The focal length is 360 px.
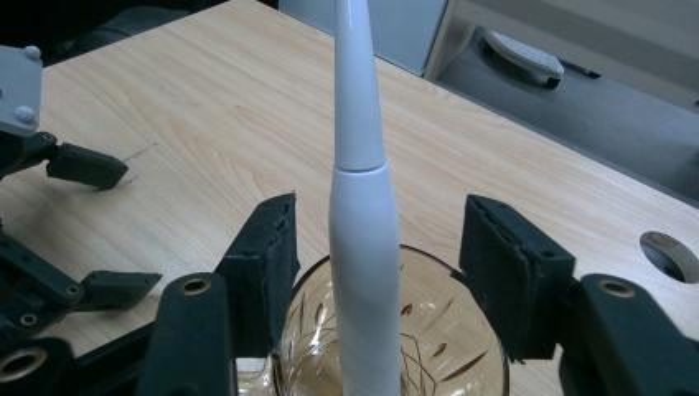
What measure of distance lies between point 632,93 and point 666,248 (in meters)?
1.740

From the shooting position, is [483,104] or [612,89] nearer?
[483,104]

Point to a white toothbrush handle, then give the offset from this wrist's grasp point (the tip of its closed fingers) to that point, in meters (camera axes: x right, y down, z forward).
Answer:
(358,205), offset (-0.007, -0.005, -0.027)

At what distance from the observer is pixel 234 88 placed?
35.0 centimetres

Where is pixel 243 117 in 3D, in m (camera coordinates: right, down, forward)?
(-0.096, -0.072, 0.325)

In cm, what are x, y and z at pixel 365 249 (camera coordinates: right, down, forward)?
(0.4, 1.3, 8.8)

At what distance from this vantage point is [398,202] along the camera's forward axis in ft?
0.953

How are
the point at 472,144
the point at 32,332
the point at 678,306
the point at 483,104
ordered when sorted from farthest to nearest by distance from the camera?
the point at 483,104
the point at 472,144
the point at 678,306
the point at 32,332

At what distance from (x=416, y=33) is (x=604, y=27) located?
0.553m

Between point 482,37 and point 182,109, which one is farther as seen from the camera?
point 482,37

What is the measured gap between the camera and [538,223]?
0.298 metres

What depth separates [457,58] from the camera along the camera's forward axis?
159.0cm

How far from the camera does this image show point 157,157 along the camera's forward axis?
0.283m

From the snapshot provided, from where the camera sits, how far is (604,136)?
4.539 feet

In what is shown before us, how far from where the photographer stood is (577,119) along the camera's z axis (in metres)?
1.425

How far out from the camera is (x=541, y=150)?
0.361 metres

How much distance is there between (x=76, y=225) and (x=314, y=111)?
0.687 ft

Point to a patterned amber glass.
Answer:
(447,342)

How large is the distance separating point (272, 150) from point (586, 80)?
1840 mm
